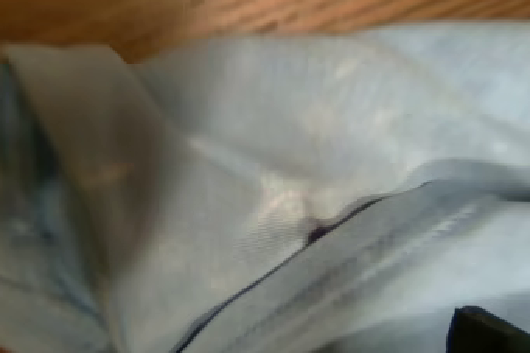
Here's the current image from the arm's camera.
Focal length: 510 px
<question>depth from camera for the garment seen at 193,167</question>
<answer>roughly 5 in</answer>
